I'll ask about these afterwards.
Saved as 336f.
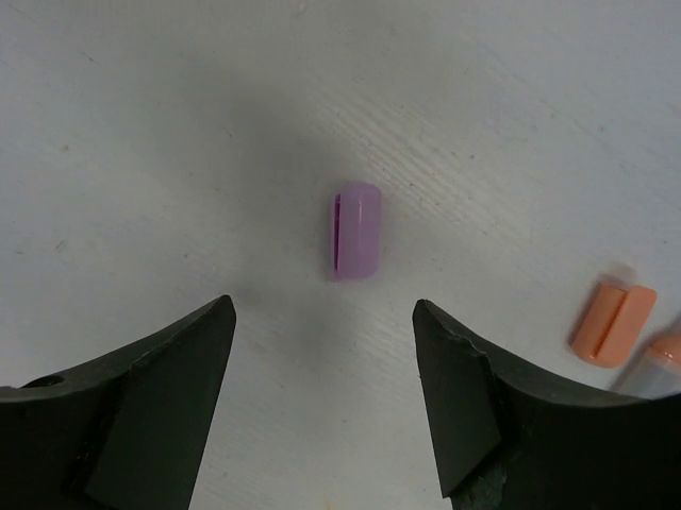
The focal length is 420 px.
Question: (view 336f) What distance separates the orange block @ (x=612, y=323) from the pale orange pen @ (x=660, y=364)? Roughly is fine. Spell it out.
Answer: Forty-one millimetres.

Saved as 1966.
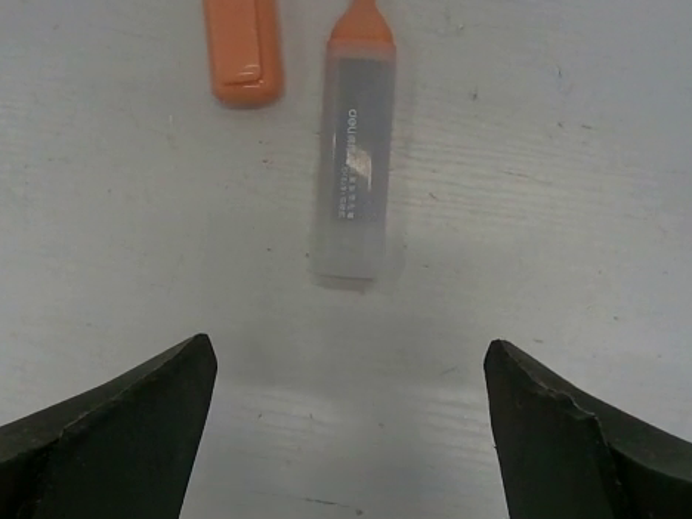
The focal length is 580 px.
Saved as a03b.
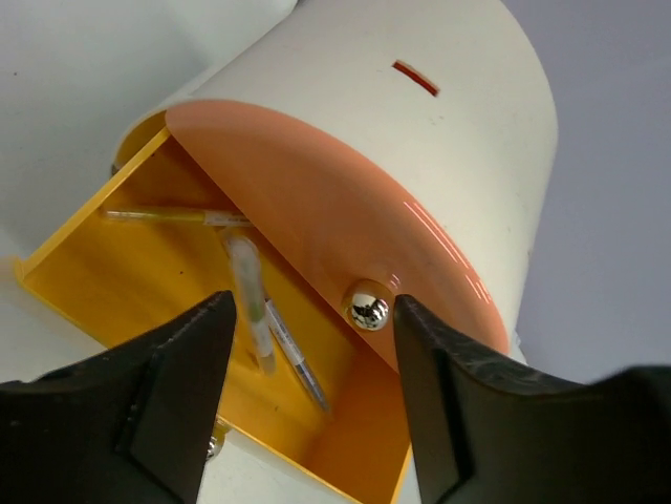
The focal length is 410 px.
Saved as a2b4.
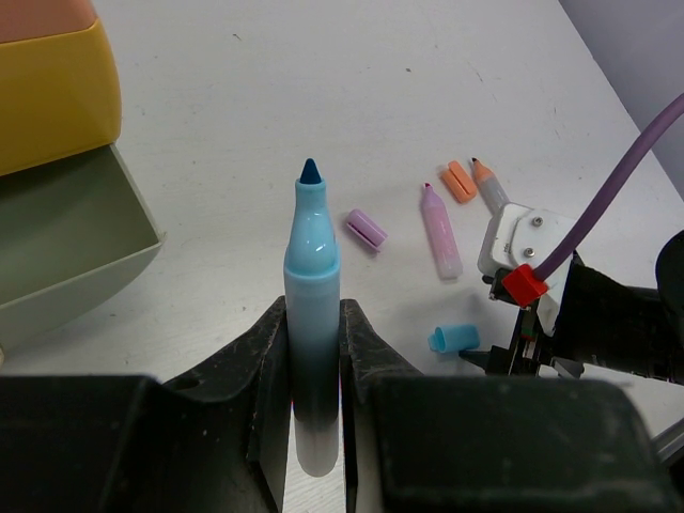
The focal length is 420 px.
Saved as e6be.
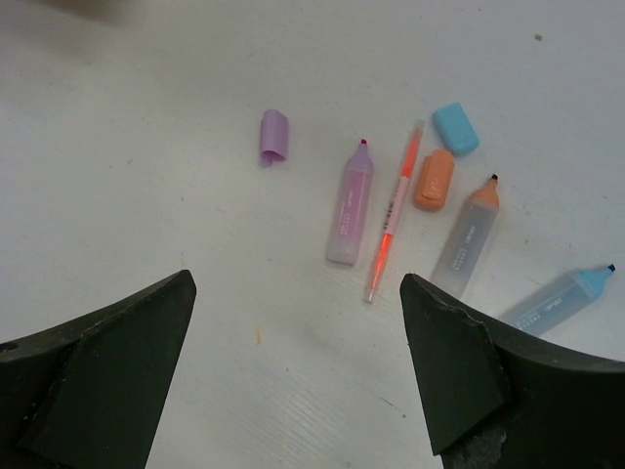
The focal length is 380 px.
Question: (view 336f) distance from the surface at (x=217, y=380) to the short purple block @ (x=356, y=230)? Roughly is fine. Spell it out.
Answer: Eighty-two millimetres.

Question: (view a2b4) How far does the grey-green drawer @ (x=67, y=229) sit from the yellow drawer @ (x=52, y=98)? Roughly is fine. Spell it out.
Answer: One hundred seven millimetres.

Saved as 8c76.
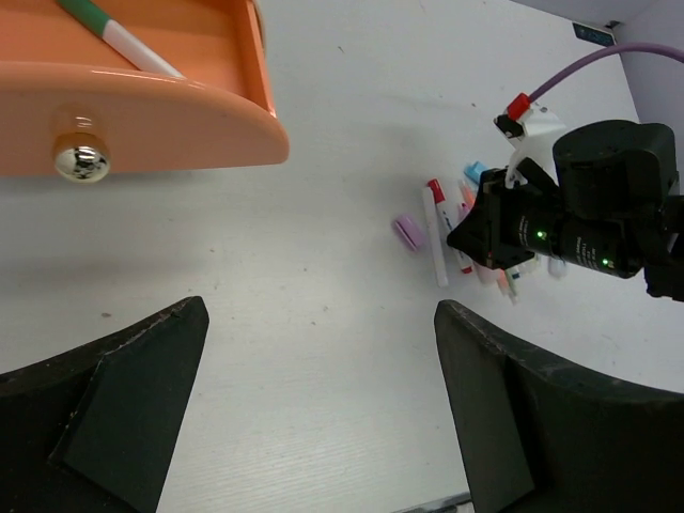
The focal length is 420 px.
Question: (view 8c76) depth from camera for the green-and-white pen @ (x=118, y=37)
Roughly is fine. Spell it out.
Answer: Two hundred twenty-three millimetres.

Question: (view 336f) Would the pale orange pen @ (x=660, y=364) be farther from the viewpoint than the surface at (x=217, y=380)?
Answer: Yes.

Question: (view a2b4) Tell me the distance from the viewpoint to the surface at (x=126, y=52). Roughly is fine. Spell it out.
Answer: Three hundred eighty-three millimetres.

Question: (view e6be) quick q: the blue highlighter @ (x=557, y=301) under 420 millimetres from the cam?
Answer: Yes.

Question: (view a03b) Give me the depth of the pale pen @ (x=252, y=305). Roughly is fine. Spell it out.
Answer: Two hundred fifty-one millimetres.

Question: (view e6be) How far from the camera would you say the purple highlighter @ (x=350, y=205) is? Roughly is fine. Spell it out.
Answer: Two hundred ninety-eight millimetres.

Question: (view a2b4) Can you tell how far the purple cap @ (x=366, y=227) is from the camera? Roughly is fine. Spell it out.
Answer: Three hundred eighty-two millimetres.

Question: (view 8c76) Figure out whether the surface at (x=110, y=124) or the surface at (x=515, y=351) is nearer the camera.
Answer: The surface at (x=515, y=351).

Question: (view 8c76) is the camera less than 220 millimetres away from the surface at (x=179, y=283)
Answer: No.

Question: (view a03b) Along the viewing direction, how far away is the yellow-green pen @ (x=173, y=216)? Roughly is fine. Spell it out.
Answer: Two hundred thirty-seven millimetres.

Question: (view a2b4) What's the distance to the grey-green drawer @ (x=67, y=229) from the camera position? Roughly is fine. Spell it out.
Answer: Two hundred seventy-seven millimetres.

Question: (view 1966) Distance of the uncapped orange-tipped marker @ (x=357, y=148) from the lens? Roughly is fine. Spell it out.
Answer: Two hundred two millimetres.

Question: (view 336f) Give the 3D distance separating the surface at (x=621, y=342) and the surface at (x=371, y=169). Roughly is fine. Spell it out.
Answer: One hundred forty-six millimetres.

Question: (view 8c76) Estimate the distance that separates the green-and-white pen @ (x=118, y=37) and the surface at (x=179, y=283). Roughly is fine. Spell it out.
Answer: Two hundred fourteen millimetres.

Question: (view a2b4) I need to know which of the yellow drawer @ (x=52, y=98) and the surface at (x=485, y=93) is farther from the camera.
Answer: The surface at (x=485, y=93).

